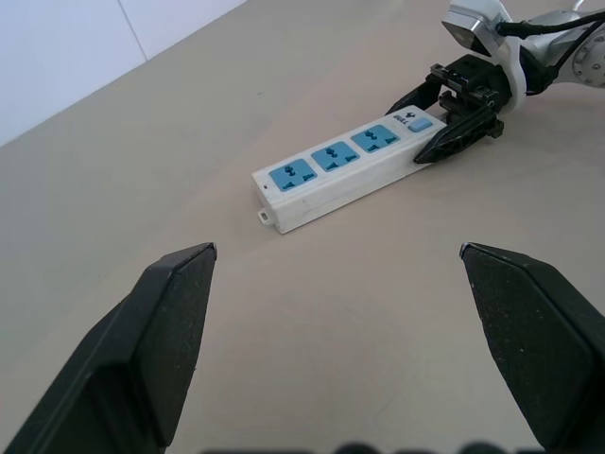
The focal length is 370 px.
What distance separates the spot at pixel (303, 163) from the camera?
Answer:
33.2 centimetres.
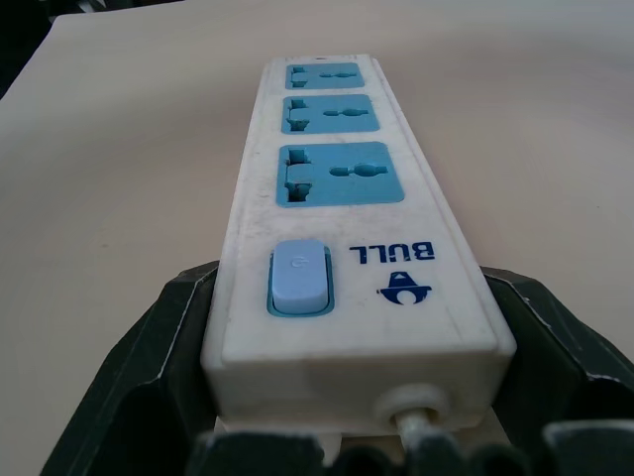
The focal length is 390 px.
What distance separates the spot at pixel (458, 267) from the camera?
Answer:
7.8 centimetres.
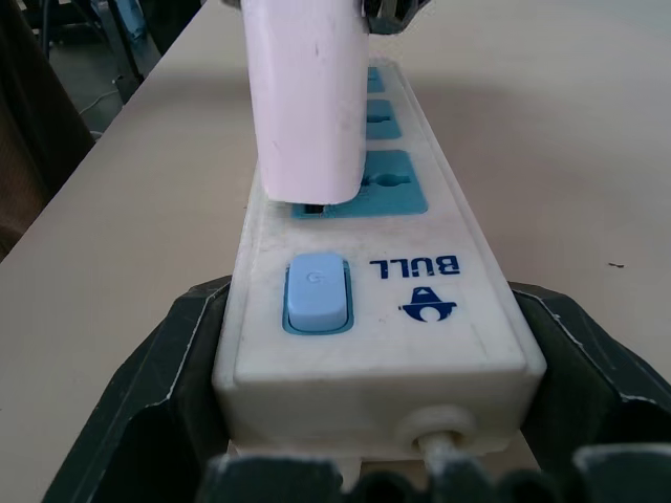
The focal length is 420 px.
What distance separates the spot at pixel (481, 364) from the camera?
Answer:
6.5 centimetres.
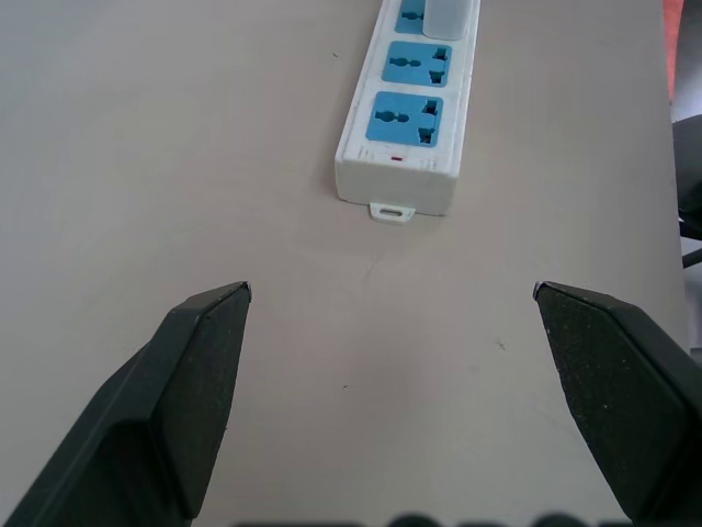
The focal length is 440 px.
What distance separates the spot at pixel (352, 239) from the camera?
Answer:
20.3 centimetres.
